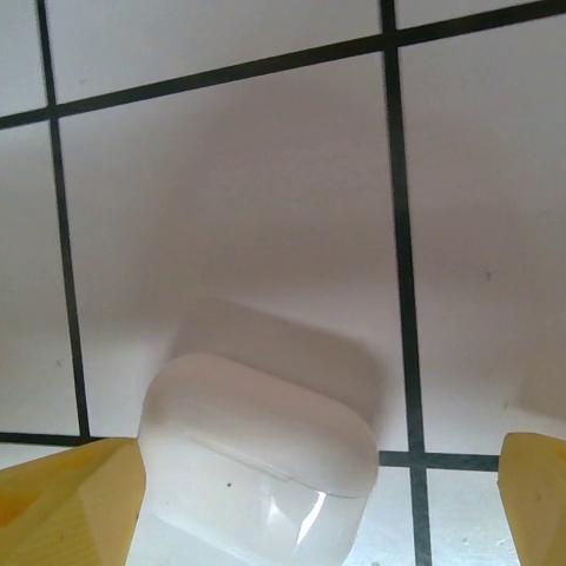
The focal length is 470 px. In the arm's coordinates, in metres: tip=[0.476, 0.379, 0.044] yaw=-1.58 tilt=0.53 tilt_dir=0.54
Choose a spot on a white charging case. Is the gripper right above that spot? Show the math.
White charging case: at (261, 466)
Going straight down, the gripper lands at: (335, 439)
Gap right in the picture ≈ -0.016 m
Gap up in the picture ≈ -0.005 m
Picture right, in the arm's axes = (cos(yaw), sin(yaw)) = (cos(-1.58), sin(-1.58)) = (-0.009, -1.000)
Picture up, in the arm's axes = (-sin(yaw), cos(yaw)) = (1.000, -0.009)
Move = gap right * picture right + gap up * picture up = -0.016 * (-0.009, -1.000) + (-0.005) * (1.000, -0.009) = (-0.005, 0.016) m
Target = tip + move = (0.476, 0.379) + (-0.005, 0.016) = (0.471, 0.395) m
Distance to move = sqrt((-0.005)^2 + 0.016^2) = 0.017 m
Lined up (within 0.02 m)? 0.017 < 0.02, so yes
